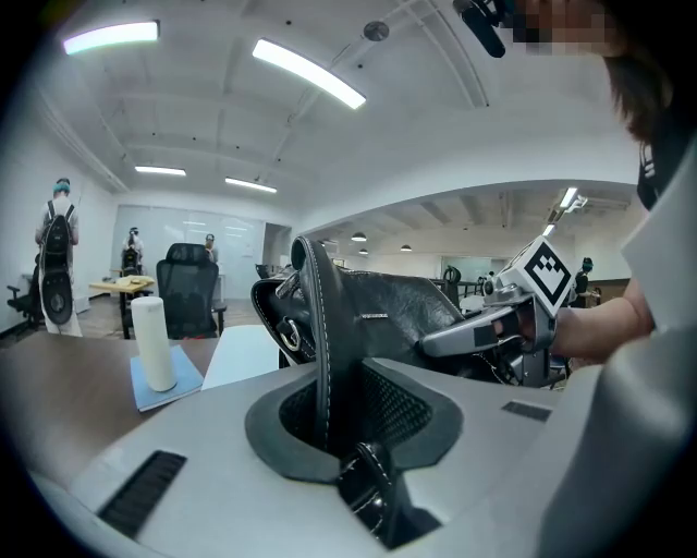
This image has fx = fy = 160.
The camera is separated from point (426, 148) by 2.01 m.
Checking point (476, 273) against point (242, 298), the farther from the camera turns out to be point (476, 273).
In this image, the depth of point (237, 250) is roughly 4.18 m.
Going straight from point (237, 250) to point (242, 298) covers 1.40 m.
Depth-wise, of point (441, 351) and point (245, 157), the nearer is point (441, 351).
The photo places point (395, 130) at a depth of 2.33 m.
